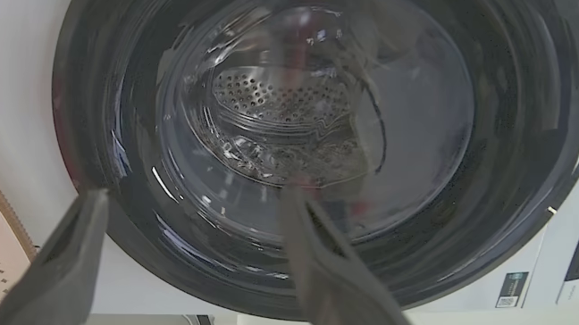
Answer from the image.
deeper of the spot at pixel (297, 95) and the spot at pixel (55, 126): The spot at pixel (297, 95).
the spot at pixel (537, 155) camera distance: 16.7 inches.
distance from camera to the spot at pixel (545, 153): 16.7 inches.
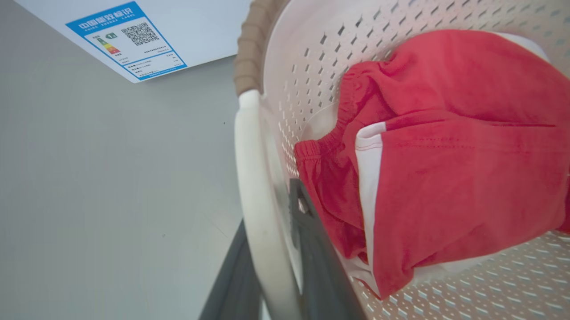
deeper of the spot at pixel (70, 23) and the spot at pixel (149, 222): The spot at pixel (149, 222).
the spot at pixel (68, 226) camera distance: 7.9 inches.
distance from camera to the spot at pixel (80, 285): 7.6 inches.
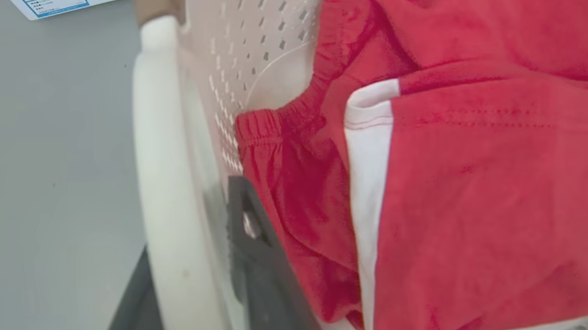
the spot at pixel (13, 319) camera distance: 14.5 inches.
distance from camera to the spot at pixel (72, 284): 15.1 inches.
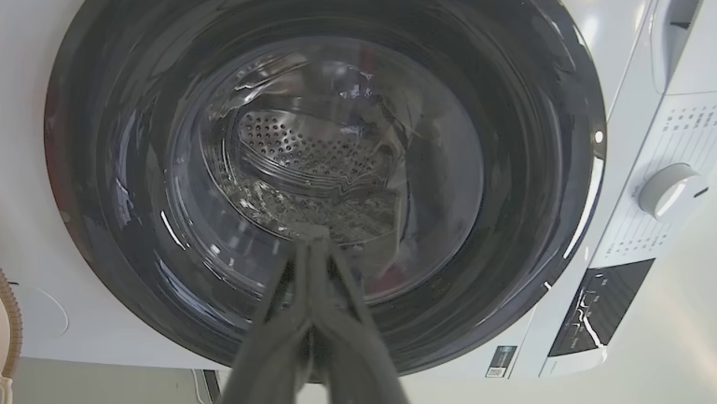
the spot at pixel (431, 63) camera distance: 14.1 inches.
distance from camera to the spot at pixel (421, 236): 18.2 inches.
